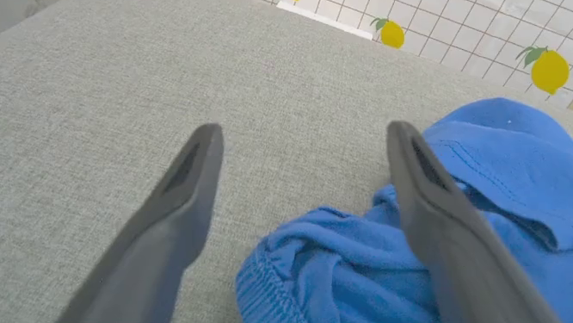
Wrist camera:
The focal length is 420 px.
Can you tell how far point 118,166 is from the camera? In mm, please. 225
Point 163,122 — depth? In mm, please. 254
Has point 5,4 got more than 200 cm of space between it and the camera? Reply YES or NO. NO.
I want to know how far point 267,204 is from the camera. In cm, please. 22.8
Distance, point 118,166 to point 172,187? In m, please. 0.146
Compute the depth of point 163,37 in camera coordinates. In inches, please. 12.7
